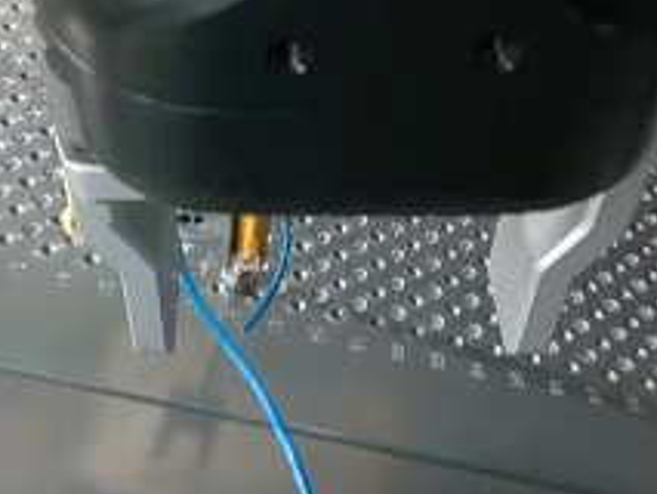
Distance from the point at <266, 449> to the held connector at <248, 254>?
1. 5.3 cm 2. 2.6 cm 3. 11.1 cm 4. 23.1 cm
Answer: 3
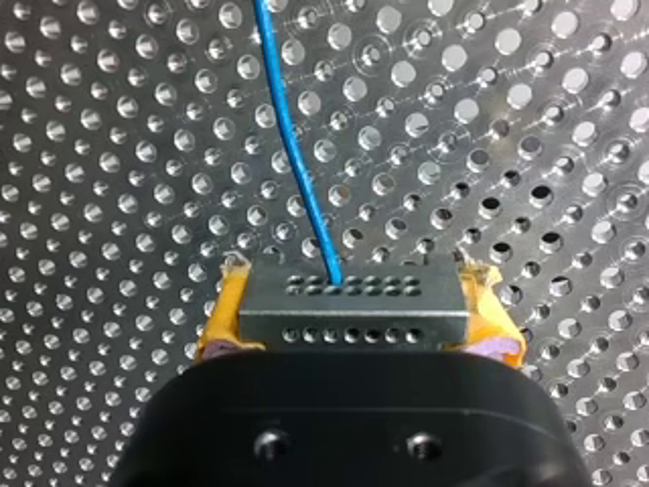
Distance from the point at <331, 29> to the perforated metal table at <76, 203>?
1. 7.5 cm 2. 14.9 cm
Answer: 2
